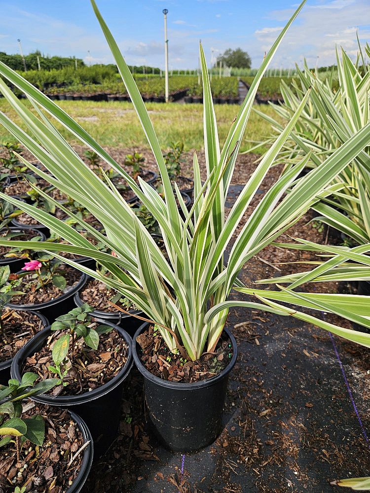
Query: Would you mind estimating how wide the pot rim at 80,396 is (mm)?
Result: About 280 mm.
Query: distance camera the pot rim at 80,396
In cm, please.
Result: It's 89.9 cm away.
